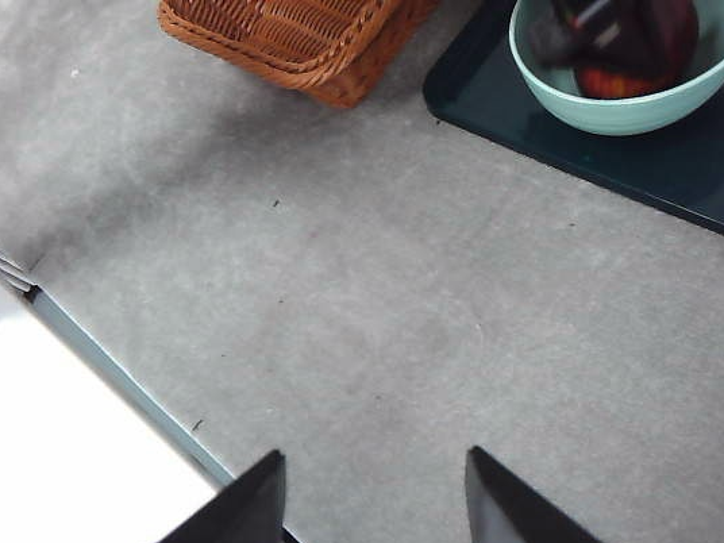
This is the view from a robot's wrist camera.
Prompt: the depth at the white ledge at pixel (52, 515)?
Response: 383 mm.

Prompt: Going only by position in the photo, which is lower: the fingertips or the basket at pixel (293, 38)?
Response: The fingertips.

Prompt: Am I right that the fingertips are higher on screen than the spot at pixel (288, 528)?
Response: Yes.

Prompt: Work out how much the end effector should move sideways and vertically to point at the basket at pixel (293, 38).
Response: 60 mm to the left and 105 mm up.

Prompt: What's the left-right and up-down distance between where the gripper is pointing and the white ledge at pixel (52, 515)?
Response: 201 mm to the left and 179 mm down.

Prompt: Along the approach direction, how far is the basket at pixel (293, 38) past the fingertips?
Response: 406 mm.

